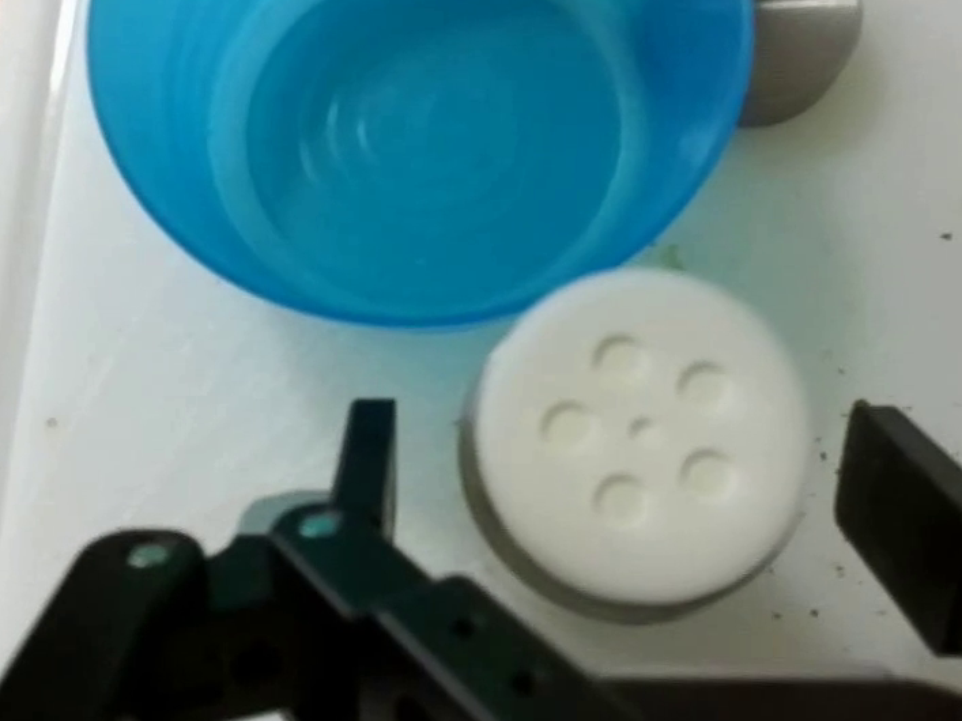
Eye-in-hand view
i wonder if the bottle at 642,437 is wider than 6.2 centimeters
(yes/no)
=> no
What depth would a depth sensor at the camera report for the bowl at 168,112 (cm)?
=> 19.9
Camera distance of the bottle at 642,437 (cm)?
=> 11.4
